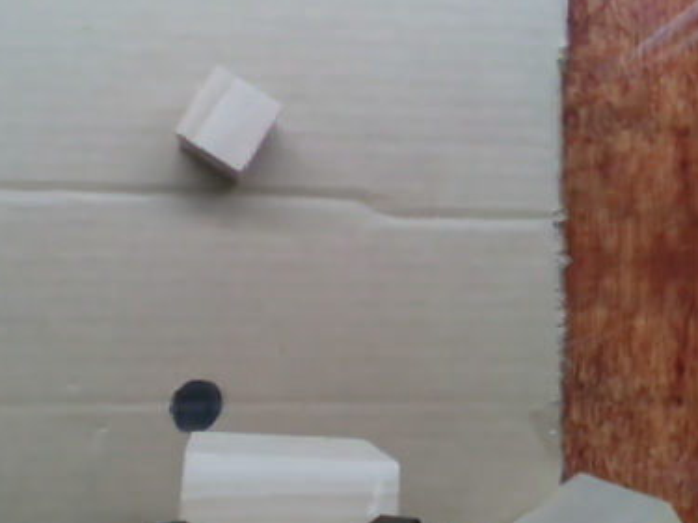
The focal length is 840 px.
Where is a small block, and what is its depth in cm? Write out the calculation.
Pixel: (229, 118)
Endpoints: (204, 159), (249, 86)
Span in pixels = sqrt((249 - 204)**2 + (159 - 86)**2) = 86 px
True span ~ 3.3 cm
Depth = focal length * true span / span in pixels = 840 * 3.3 / 86 = 32.2 cm
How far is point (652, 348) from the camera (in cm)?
37.3
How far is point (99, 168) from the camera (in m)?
0.347
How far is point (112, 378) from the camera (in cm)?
34.6
